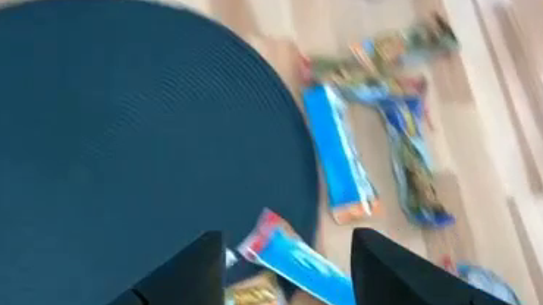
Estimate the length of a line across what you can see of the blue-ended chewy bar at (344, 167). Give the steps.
Actual size ≈ 12.3 cm
Edges: (323, 85), (357, 217)
Size in the image = √((357 - 323)² + (217 - 85)²) = 136 px
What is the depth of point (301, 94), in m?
0.444
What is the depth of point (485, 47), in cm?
51.2
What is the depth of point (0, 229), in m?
0.350
